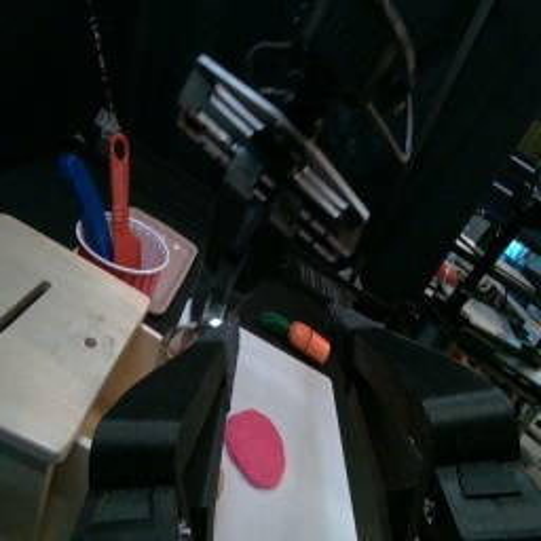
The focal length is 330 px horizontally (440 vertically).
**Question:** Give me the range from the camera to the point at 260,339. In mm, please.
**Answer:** That's 531 mm.

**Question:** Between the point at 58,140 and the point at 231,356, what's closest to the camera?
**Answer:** Closer: the point at 231,356

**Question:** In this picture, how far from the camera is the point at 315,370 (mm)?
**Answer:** It's roughly 541 mm from the lens.

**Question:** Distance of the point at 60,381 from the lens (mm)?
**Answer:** I'd say 207 mm.

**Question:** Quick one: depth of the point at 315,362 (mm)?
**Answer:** Close to 561 mm.

